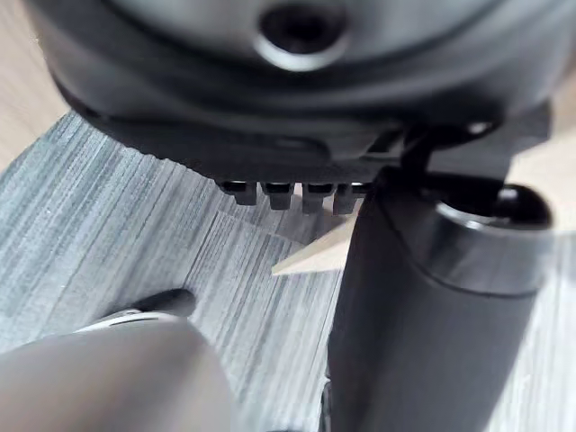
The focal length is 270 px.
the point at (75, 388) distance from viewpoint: 15.7 cm
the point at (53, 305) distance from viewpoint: 46.3 cm
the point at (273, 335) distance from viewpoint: 56.5 cm
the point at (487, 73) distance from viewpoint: 3.7 cm
